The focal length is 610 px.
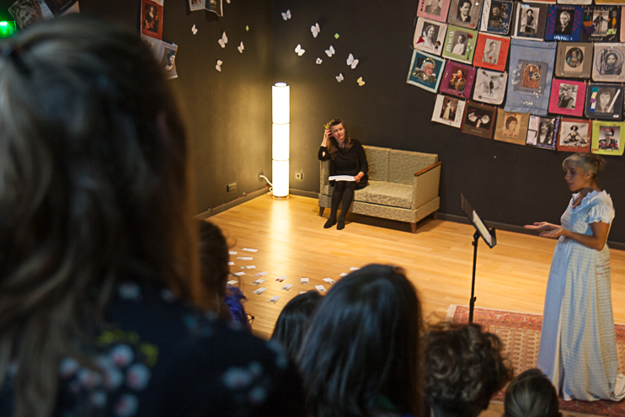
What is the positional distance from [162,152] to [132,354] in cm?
20

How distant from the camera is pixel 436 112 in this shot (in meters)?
6.82

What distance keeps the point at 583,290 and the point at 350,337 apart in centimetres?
272

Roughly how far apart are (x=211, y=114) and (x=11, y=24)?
254cm

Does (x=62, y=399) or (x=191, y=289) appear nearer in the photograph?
(x=62, y=399)

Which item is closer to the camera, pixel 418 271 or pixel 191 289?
pixel 191 289

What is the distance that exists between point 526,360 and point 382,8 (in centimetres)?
438

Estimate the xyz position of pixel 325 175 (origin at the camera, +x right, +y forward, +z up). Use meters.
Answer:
(0.15, 7.09, 0.38)

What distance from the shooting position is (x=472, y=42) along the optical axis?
6442mm

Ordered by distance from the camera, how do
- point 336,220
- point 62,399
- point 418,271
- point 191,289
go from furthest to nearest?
point 336,220, point 418,271, point 191,289, point 62,399

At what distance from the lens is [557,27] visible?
6.00 meters

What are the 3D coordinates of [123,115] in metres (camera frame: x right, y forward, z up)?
(-0.18, 0.59, 0.09)

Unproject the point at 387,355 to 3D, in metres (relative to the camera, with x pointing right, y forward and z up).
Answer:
(0.16, 1.28, -0.31)

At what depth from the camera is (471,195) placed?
685 cm

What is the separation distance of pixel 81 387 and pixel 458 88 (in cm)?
649

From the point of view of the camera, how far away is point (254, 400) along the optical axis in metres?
0.59

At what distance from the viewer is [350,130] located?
743 centimetres

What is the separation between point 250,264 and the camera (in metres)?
5.65

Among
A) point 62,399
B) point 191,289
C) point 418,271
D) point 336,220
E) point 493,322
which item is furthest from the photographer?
point 336,220

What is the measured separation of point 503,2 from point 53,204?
6412 mm

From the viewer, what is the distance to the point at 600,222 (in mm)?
3425

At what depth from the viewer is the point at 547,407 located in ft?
7.10

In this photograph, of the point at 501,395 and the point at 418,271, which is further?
the point at 418,271
